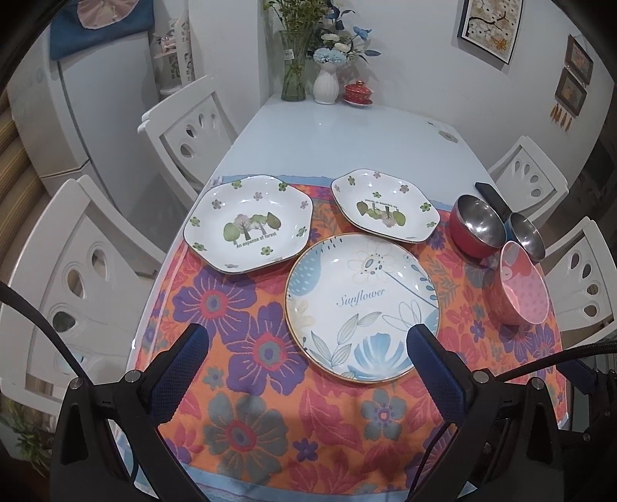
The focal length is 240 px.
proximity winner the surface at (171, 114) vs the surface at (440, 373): the surface at (440, 373)
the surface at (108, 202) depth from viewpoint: 30 cm
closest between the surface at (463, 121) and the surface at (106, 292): the surface at (106, 292)
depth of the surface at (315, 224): 37 cm
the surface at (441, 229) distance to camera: 39 cm
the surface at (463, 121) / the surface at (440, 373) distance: 114 cm
